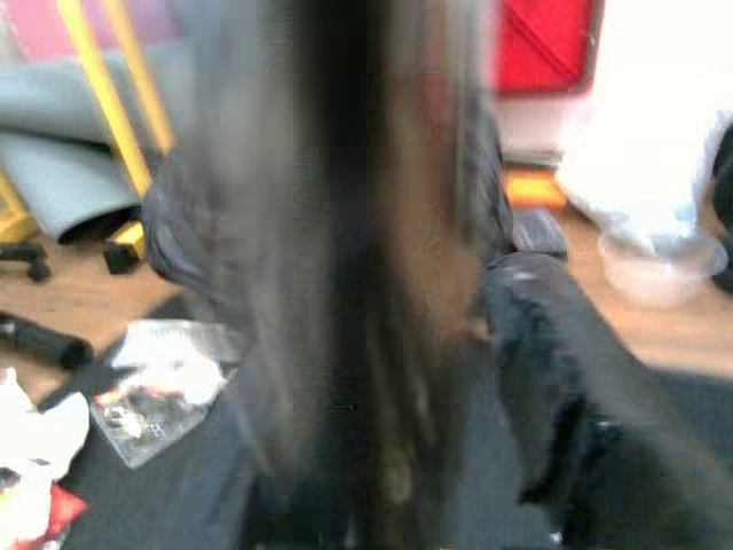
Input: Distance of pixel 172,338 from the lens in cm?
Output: 73.3
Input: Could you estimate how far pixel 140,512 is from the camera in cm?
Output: 50.8
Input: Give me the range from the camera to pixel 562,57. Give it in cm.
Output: 94.0
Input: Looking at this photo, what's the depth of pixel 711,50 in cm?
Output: 91.9
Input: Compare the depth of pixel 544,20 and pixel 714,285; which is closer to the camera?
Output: pixel 714,285
